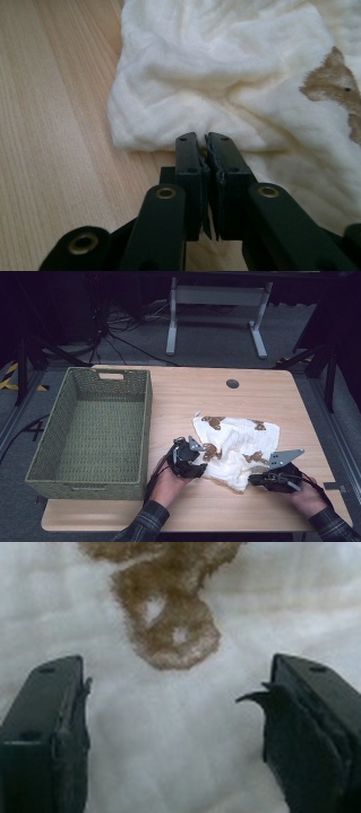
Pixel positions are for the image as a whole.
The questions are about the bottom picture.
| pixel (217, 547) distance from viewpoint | 13 centimeters |
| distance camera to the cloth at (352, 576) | 13 centimeters |
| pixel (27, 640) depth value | 11 centimeters |
